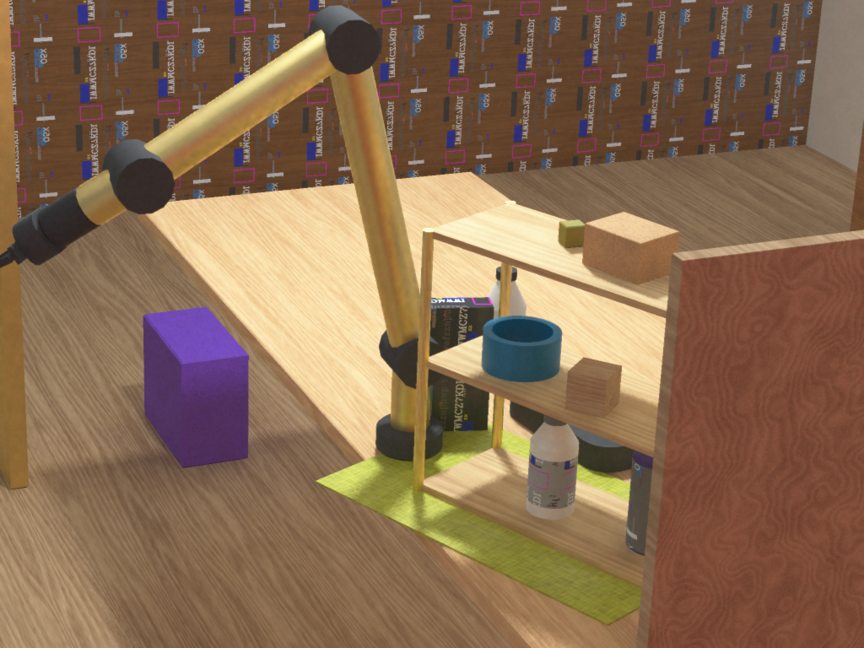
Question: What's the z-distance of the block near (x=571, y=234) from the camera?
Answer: Around 7.9 ft

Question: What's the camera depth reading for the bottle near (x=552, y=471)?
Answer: Around 8.1 ft

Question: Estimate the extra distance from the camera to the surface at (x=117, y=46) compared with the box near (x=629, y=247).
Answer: Around 10.1 ft

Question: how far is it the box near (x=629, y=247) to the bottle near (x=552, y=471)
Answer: Around 1.1 ft

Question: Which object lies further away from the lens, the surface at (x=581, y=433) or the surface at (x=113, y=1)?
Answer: The surface at (x=113, y=1)

